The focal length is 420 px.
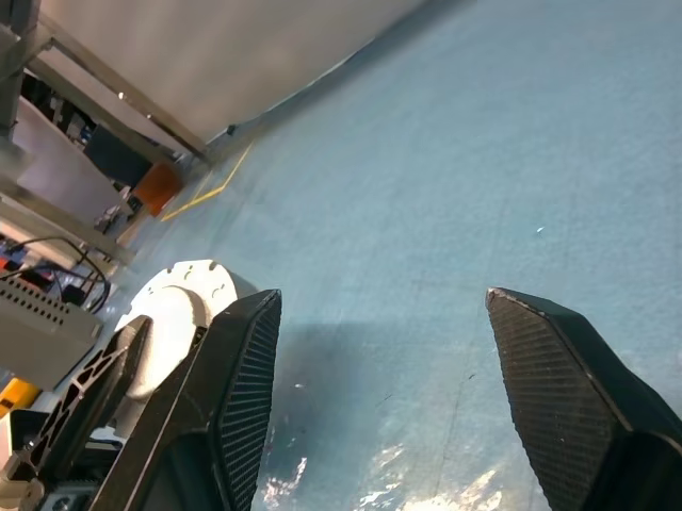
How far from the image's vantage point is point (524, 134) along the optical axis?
262 millimetres

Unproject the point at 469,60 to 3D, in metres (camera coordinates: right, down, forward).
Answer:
(0.116, -0.170, 0.363)

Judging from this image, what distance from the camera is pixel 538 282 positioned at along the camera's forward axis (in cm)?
19.1

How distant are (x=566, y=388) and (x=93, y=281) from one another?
0.937 meters

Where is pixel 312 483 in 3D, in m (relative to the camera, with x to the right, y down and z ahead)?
(-0.011, 0.112, 0.204)

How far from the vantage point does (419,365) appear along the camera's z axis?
20.4cm

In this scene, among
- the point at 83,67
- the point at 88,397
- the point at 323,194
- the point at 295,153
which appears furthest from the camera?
the point at 83,67

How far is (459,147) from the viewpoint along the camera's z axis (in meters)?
0.299

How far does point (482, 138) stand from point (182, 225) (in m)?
0.530

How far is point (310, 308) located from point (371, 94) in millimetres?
271

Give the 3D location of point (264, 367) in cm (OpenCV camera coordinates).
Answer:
(-1.5, 2.3, 8.7)

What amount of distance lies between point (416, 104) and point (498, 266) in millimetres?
218

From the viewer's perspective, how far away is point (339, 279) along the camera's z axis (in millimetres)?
298

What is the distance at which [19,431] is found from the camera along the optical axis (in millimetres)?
214

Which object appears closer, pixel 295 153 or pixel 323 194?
pixel 323 194

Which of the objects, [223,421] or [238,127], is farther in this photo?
[238,127]

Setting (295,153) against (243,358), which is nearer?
(243,358)

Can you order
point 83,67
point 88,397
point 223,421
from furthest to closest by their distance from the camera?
point 83,67, point 88,397, point 223,421

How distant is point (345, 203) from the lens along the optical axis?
352 mm

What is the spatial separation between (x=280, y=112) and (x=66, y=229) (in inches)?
18.91

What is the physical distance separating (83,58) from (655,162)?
0.862 metres

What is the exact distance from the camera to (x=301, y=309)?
12.11 inches

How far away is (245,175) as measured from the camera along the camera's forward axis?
0.596 metres
